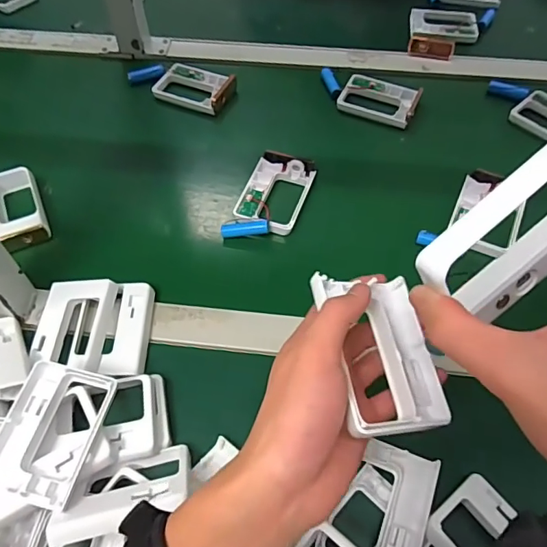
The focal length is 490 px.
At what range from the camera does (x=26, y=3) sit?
0.80 metres

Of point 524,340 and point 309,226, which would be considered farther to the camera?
point 309,226

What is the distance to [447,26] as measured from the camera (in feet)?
2.42

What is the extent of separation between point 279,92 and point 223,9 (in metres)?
0.24

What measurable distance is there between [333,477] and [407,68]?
62.1cm

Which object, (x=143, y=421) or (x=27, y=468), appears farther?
(x=143, y=421)

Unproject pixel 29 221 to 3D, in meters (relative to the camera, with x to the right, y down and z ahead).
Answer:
(-0.253, -0.054, 0.506)

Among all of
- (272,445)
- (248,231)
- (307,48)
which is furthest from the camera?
(307,48)

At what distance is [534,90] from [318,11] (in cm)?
35.4

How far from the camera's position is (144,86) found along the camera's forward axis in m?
0.67

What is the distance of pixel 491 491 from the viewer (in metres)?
0.36

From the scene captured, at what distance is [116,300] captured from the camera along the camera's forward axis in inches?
17.78

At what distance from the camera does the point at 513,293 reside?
9.12 inches

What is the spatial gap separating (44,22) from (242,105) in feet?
1.28

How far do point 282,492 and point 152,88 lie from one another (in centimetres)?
58.0

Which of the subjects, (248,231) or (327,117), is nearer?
(248,231)

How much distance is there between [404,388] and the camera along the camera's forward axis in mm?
275

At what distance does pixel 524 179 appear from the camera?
0.652 feet

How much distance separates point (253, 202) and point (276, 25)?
37.7 cm

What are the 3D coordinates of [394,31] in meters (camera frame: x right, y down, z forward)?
(0.184, -0.368, 0.742)

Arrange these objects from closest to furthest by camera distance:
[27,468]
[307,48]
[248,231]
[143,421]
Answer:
[27,468] < [143,421] < [248,231] < [307,48]

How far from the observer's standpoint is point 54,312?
1.457ft

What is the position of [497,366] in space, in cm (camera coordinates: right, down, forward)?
(8.7, 3.6, 18.9)
